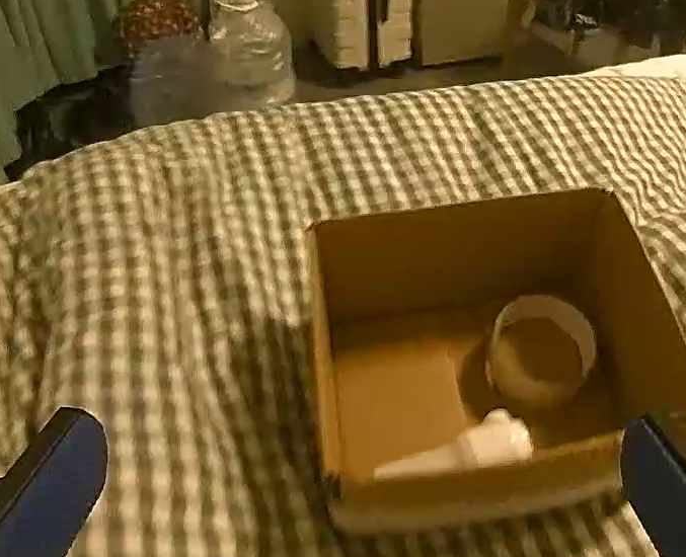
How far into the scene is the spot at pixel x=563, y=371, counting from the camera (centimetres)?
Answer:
44.0 centimeters.
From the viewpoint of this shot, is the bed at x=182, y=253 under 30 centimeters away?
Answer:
No.
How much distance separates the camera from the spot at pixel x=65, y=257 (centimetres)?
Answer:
42.5 centimeters.
